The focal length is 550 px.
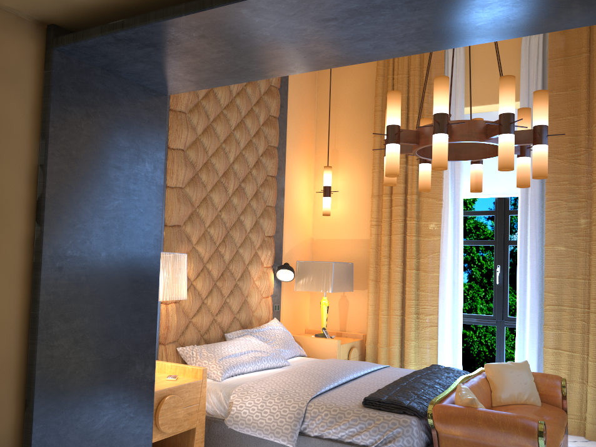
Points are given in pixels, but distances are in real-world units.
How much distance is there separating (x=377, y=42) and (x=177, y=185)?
2.69 meters

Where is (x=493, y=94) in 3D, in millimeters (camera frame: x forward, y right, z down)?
(5391, 1892, -1248)

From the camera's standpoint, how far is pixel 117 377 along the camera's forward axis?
2220 mm

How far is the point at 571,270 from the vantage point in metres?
4.78

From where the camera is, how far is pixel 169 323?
412 centimetres

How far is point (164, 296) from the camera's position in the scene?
3.39 meters

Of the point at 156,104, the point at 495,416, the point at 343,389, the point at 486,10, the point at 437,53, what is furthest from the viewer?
the point at 437,53

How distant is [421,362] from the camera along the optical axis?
5366mm

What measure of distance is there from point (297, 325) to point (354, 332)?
62 cm

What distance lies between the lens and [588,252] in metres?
4.73

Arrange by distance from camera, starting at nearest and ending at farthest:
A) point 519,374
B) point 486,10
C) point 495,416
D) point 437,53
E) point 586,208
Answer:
point 486,10 < point 495,416 < point 519,374 < point 586,208 < point 437,53

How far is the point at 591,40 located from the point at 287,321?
3.85m

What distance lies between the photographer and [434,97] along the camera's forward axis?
3.20 metres

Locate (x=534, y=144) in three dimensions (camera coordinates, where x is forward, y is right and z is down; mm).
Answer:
(3353, 1430, -476)

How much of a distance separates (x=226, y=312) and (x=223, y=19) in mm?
3329

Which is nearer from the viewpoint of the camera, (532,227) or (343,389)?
(343,389)

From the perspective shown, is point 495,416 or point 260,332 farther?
point 260,332

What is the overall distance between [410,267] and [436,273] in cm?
26

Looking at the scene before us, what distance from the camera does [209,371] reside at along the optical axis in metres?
3.98

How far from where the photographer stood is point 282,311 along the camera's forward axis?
5697mm

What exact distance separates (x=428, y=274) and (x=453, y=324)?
534 millimetres

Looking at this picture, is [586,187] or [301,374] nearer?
[301,374]

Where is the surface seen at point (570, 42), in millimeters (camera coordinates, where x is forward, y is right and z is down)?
(4950, 2424, -1611)
